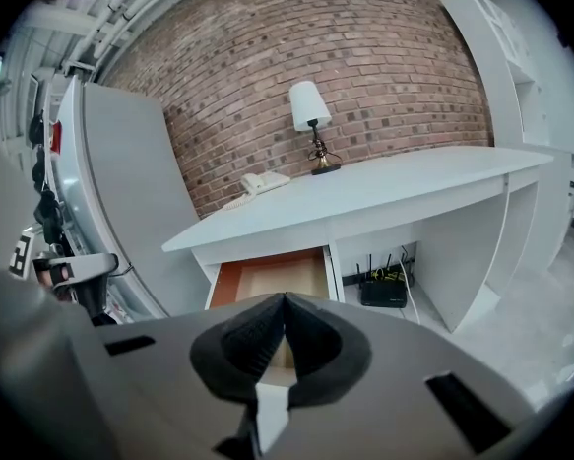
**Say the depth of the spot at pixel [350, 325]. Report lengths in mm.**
63 mm, roughly.

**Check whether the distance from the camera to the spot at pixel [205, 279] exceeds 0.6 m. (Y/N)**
Y

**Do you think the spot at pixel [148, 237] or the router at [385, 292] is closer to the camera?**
I'd say the spot at pixel [148, 237].

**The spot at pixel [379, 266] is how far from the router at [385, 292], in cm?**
Around 15.6 cm, point to point.

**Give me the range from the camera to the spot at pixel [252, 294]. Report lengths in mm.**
Somewhere near 402 mm.

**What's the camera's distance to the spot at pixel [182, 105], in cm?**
It's 60.2 cm away.

